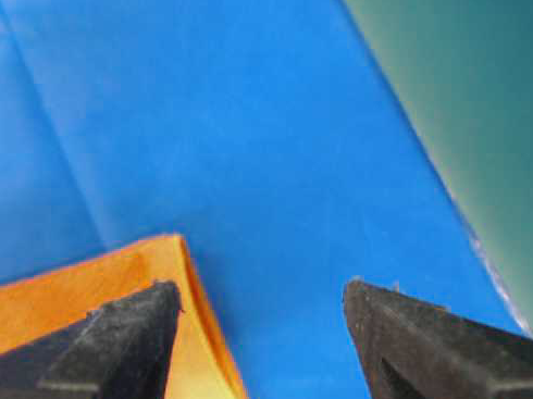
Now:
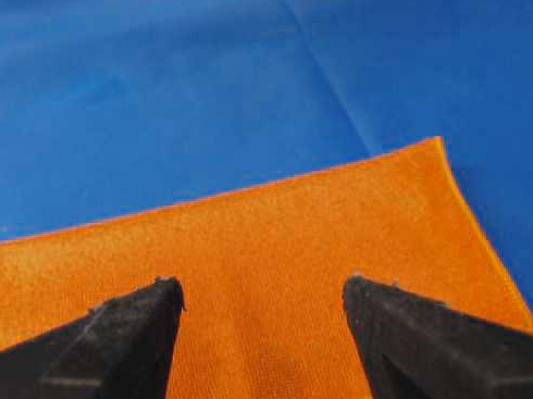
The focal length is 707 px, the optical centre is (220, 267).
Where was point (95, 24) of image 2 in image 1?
out of view
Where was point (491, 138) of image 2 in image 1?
[248, 208]
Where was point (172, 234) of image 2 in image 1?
out of view
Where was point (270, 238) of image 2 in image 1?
out of view
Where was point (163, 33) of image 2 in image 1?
out of view
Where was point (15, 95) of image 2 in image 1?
out of view
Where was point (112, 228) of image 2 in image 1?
out of view
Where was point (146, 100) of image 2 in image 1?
out of view
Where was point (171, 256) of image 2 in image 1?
out of view
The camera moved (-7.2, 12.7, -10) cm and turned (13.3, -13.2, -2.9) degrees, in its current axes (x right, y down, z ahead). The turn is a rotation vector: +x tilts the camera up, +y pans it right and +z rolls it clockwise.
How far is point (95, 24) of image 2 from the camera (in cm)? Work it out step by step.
Match in image 1: out of view, so can't triangulate
Depth ≈ 50.4 cm
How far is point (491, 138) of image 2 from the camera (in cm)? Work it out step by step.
Match in image 1: (248, 208)
Lens distortion: small
Without the rotation = (248, 208) rotated by (-13.3, 13.2, 2.9) degrees = (416, 380)
Parallax in y = 380 - 138 = 242 px
Pixels from centre = 380 - 267 = 113 px
Depth = (focal length * move down - pixels from centre * move ahead) / parallax = (707 * 12.7 - 113 * (-10)) / 242 = (8978.9 - (-1130)) / 242 = 10108.9 / 242 = 41.8 cm
